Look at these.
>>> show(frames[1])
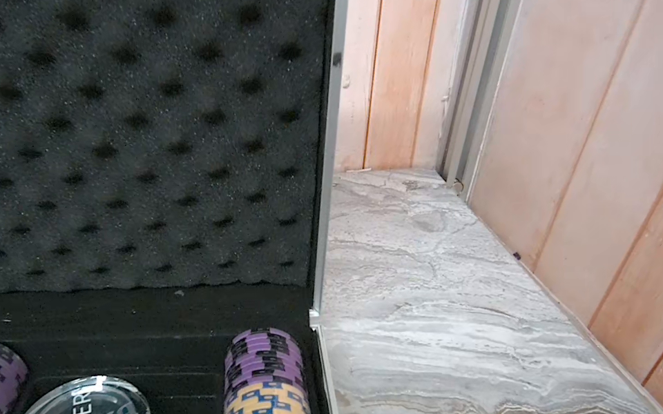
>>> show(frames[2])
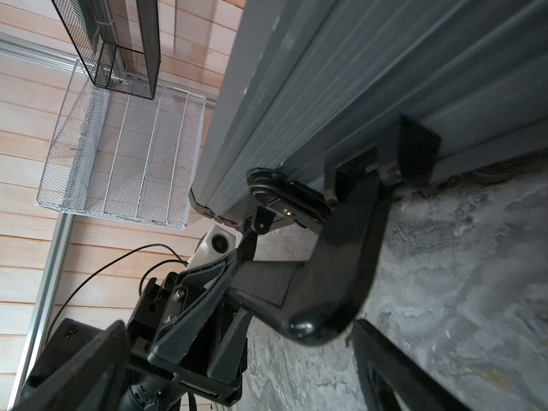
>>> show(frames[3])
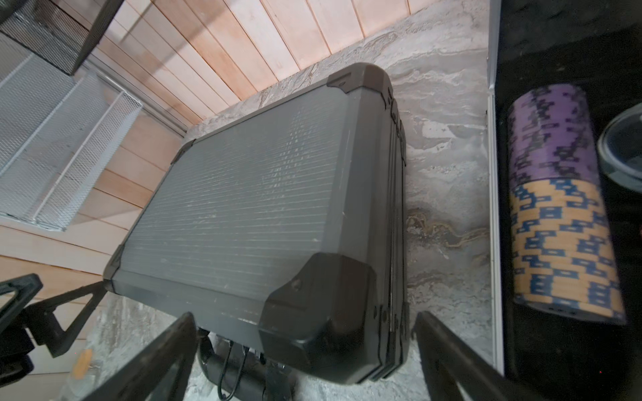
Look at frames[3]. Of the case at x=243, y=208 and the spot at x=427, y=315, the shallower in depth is the spot at x=427, y=315.
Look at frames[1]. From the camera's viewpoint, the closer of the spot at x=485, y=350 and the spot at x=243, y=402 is the spot at x=243, y=402.
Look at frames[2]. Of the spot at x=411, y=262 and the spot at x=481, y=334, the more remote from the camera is the spot at x=411, y=262.
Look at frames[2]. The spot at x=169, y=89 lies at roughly 57 cm from the camera.
